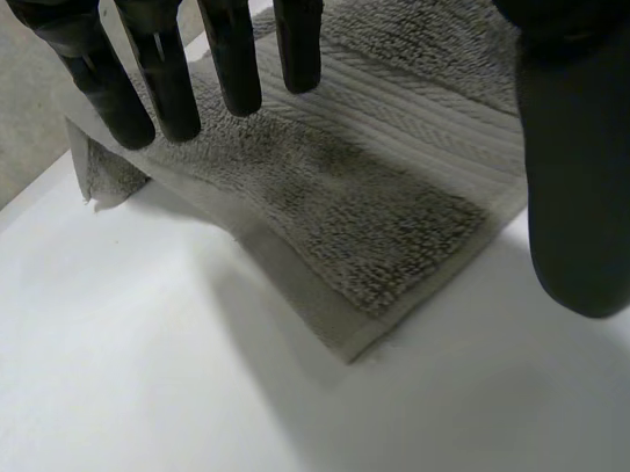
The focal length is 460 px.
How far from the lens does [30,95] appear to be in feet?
2.036

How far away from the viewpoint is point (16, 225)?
0.536 metres

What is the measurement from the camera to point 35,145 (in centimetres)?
64.5

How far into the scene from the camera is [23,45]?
0.597 metres
